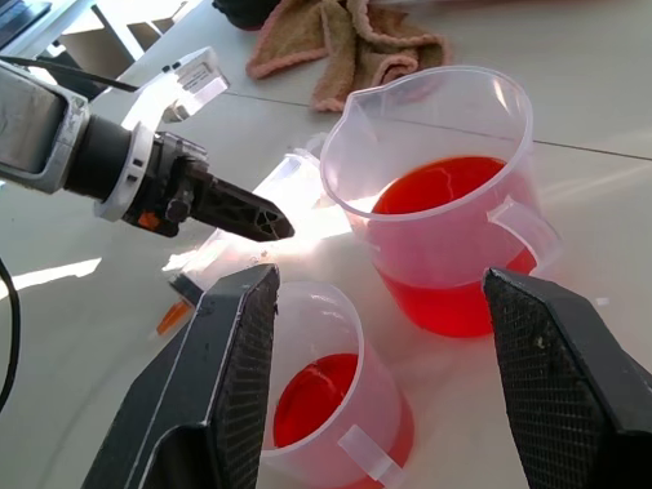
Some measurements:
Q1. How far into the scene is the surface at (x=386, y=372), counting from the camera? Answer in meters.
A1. 0.237m

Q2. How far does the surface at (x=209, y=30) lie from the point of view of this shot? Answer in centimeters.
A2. 69.9cm

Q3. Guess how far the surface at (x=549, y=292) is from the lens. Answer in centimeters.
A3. 8.1cm

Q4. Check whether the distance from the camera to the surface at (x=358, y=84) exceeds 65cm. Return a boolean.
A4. false

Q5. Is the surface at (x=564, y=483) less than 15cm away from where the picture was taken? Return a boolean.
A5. true

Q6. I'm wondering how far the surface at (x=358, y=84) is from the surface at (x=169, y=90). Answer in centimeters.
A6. 18.3cm

